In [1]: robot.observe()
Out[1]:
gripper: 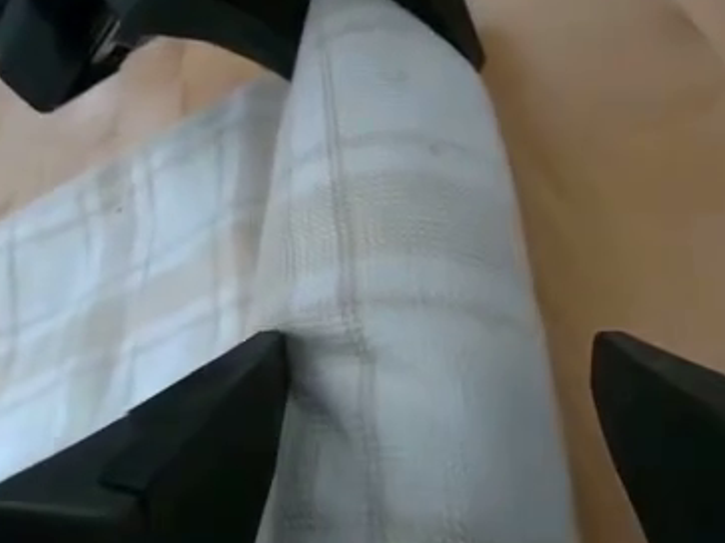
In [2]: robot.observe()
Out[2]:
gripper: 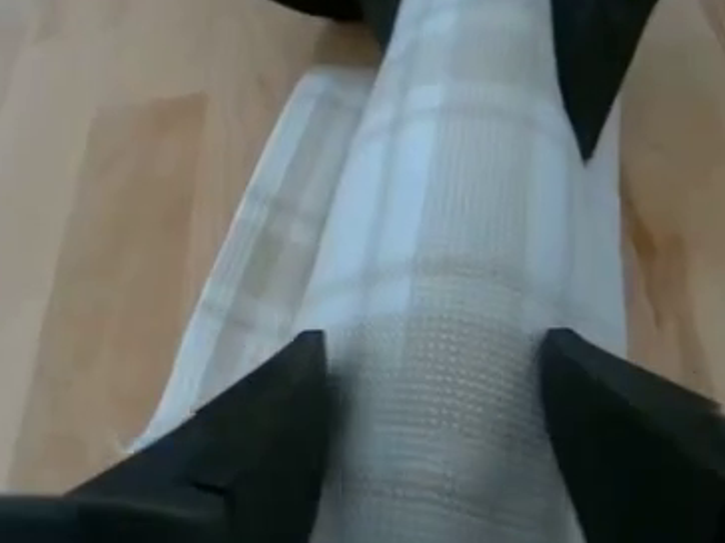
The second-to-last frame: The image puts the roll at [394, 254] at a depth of five inches.
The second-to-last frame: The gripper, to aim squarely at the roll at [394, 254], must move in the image up.
